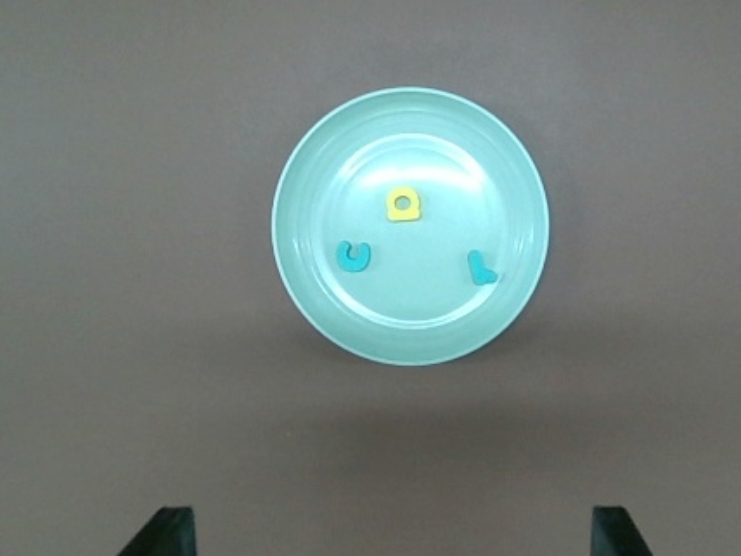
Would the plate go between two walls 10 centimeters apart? No.
